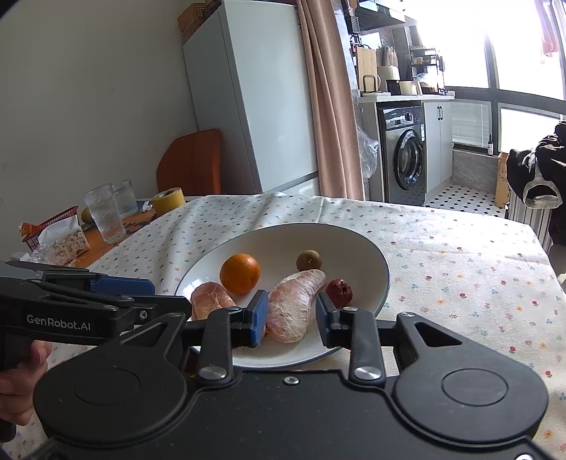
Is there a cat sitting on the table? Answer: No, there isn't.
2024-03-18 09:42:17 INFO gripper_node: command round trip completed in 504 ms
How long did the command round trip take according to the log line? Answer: The command round trip took 504 ms.
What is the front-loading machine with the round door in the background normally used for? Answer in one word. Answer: Laundry
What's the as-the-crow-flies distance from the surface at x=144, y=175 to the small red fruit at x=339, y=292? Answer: 136 centimeters
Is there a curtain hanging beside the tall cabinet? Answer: Yes, a curtain hangs next to the tall cabinet.
